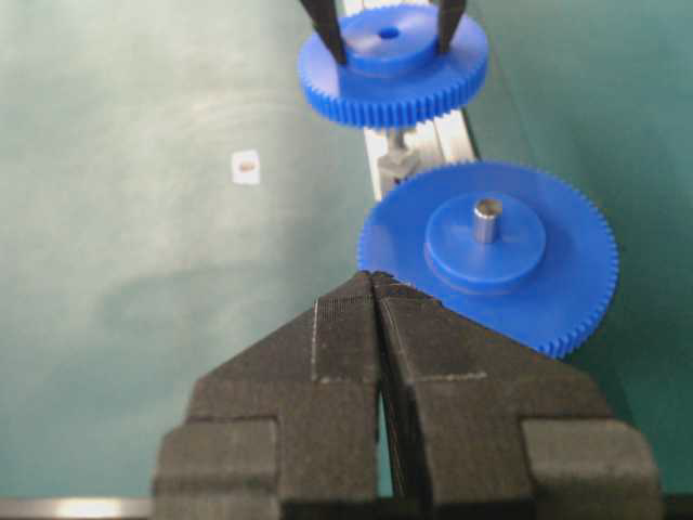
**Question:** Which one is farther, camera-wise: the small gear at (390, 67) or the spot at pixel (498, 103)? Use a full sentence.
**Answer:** As for the small gear at (390, 67) and the spot at pixel (498, 103), the farther away is the spot at pixel (498, 103).

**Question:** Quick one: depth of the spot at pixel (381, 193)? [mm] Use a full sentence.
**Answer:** The spot at pixel (381, 193) has a depth from the camera of 423 mm.

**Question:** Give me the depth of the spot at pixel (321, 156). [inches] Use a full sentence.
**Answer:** The camera is separated from the spot at pixel (321, 156) by 18.1 in.

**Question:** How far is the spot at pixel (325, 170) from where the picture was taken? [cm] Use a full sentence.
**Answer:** The distance from the camera to the spot at pixel (325, 170) is 45.2 cm.

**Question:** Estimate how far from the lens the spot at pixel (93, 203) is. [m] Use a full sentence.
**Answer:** In this image, the depth of the spot at pixel (93, 203) is roughly 0.460 m.

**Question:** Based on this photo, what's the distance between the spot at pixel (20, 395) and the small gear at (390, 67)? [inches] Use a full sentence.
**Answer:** A string stretched from the spot at pixel (20, 395) to the small gear at (390, 67) would measure 10.1 in.

